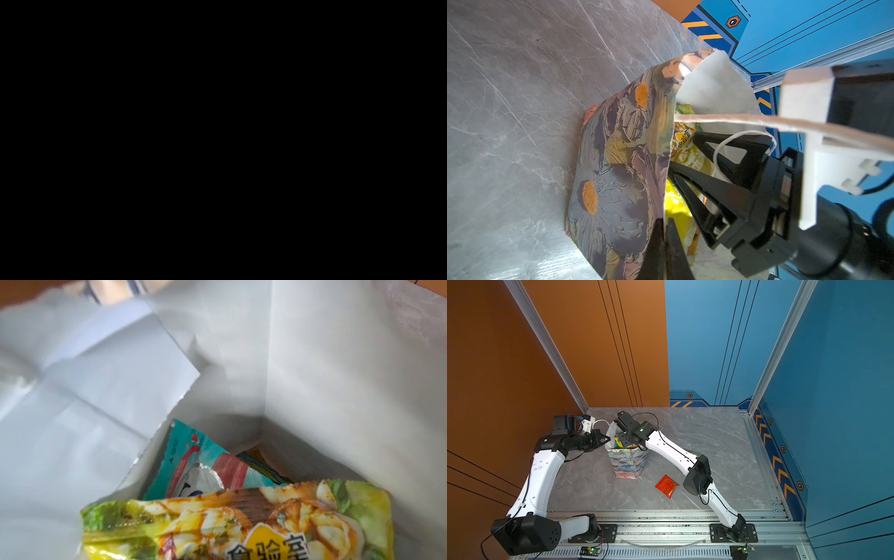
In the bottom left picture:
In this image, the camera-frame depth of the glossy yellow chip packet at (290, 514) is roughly 3.5 inches.
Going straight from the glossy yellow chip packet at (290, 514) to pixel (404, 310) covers 15.7 inches.
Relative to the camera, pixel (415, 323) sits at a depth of 13.0 inches.
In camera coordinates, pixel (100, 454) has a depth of 3.9 inches.
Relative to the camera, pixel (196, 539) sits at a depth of 3.5 inches.
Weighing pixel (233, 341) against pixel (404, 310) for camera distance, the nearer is pixel (233, 341).
